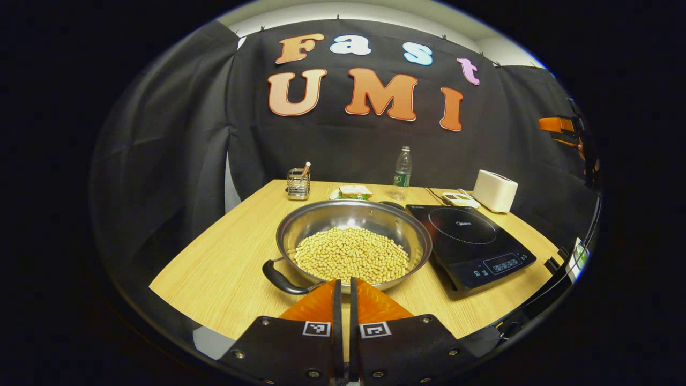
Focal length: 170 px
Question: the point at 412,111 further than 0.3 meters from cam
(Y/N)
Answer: Y

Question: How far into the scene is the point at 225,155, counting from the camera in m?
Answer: 0.722 meters

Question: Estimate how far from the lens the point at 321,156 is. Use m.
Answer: 0.842 meters

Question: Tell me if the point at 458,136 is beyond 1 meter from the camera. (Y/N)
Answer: N

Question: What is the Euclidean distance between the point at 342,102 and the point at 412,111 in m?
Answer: 0.348 meters

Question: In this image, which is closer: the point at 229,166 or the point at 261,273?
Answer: The point at 261,273

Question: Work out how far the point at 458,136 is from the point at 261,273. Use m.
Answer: 1.007 meters

